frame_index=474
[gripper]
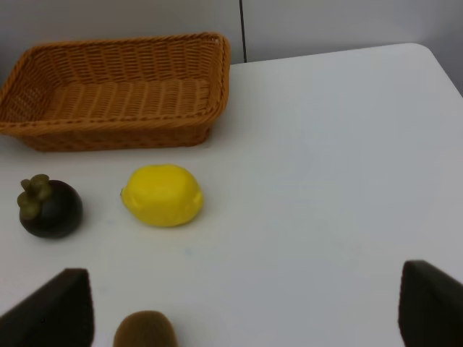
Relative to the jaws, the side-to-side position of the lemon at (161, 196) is 72 mm to the left.
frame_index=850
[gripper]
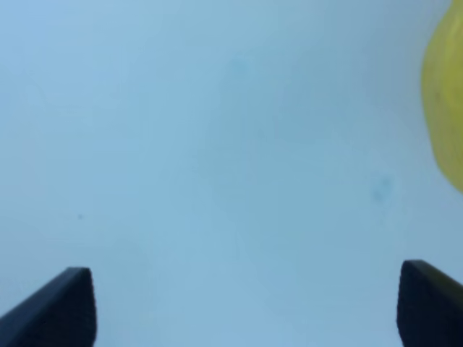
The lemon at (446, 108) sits 141 mm from the gripper's fingertips.
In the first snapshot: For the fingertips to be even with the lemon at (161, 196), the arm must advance 296 mm.
